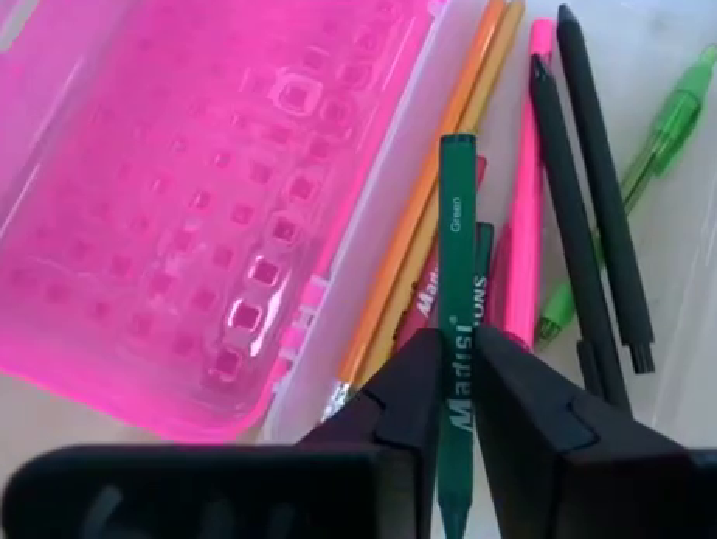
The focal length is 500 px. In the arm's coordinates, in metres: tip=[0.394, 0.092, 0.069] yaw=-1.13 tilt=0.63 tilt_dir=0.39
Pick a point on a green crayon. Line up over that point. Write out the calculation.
Green crayon: at (458, 277)
Going straight down, the gripper lands at: (436, 374)
Error right in the picture: about -0.001 m
Error up in the picture: about 0.014 m
Picture right, in the arm's axes = (cos(yaw), sin(yaw)) = (cos(-1.13), sin(-1.13)) = (0.427, -0.904)
Picture up, in the arm's axes = (-sin(yaw), cos(yaw)) = (0.904, 0.427)
Move = error right * picture right + error up * picture up = -0.001 * (0.427, -0.904) + 0.014 * (0.904, 0.427) = (0.012, 0.007) m
Target = tip + move = (0.394, 0.092) + (0.012, 0.007) = (0.406, 0.099) m
Length of the move = sqrt(0.012^2 + 0.007^2) = 0.014 m
Lined up before the move (within 0.02 m)? 0.014 < 0.02, so yes
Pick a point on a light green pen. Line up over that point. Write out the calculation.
Light green pen: at (658, 142)
Going straight down, the gripper lands at: (436, 374)
Error right in the picture: about 0.084 m
Error up in the picture: about 0.084 m
Picture right, in the arm's axes = (cos(yaw), sin(yaw)) = (cos(-1.13), sin(-1.13)) = (0.427, -0.904)
Picture up, in the arm's axes = (-sin(yaw), cos(yaw)) = (0.904, 0.427)
Move = error right * picture right + error up * picture up = 0.084 * (0.427, -0.904) + 0.084 * (0.904, 0.427) = (0.112, -0.040) m
Target = tip + move = (0.394, 0.092) + (0.112, -0.040) = (0.506, 0.052) m
Length of the move = sqrt(0.112^2 + (-0.040)^2) = 0.119 m
Lined up before the move (within 0.02 m)? 0.119 >= 0.02, so no
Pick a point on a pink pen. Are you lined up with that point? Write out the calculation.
Pink pen: at (525, 213)
Going straight down, the gripper lands at: (436, 374)
Error right in the picture: about 0.030 m
Error up in the picture: about 0.054 m
Picture right, in the arm's axes = (cos(yaw), sin(yaw)) = (cos(-1.13), sin(-1.13)) = (0.427, -0.904)
Picture up, in the arm's axes = (-sin(yaw), cos(yaw)) = (0.904, 0.427)
Move = error right * picture right + error up * picture up = 0.030 * (0.427, -0.904) + 0.054 * (0.904, 0.427) = (0.062, -0.004) m
Target = tip + move = (0.394, 0.092) + (0.062, -0.004) = (0.456, 0.088) m
Length of the move = sqrt(0.062^2 + (-0.004)^2) = 0.062 m
Lined up (within 0.02 m)? 0.062 >= 0.02, so no
